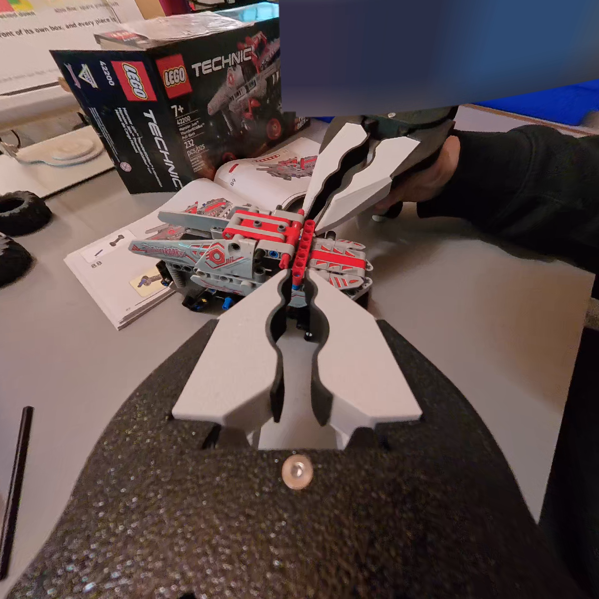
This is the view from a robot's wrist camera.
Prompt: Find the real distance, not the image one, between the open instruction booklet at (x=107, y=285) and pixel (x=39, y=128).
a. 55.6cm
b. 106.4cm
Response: b

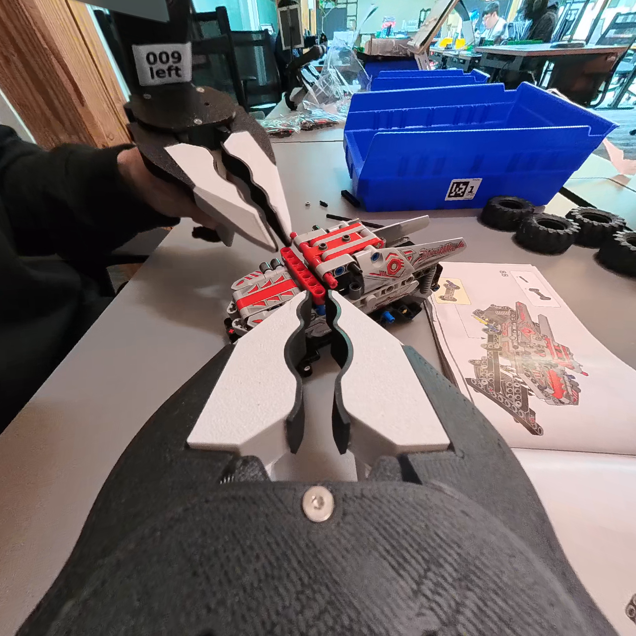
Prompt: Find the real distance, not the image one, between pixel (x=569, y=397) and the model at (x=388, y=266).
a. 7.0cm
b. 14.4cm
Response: b

